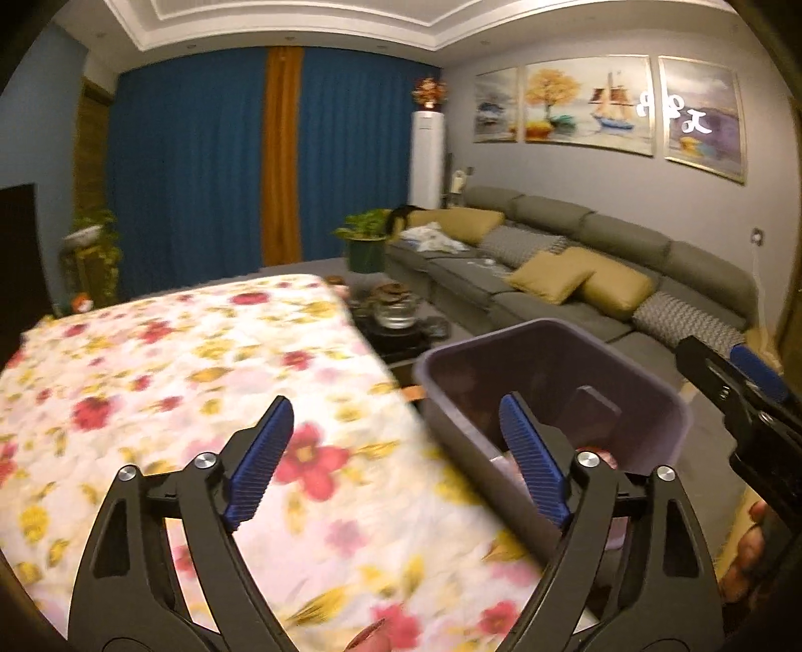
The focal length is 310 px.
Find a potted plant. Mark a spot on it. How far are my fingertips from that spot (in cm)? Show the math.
Where the fingertips would meet: at (396, 399), depth ≈ 13.1 cm
Potted plant: at (363, 231), depth ≈ 132.1 cm
Ahead = object depth - fingertip depth = 132.1 - 13.1 = 119.0 cm
Right of the fingertips ≈ -15.0 cm
Down from the fingertips ≈ -42.6 cm
Total distance = √(ahead² + right² + down²) = √(119.0² + (-15.0)² + (-42.6)²) = 127.3 cm
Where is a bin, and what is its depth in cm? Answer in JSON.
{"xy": [577, 385], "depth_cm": 33.3}
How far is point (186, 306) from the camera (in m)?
0.476
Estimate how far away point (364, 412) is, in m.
0.278
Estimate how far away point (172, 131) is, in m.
1.865
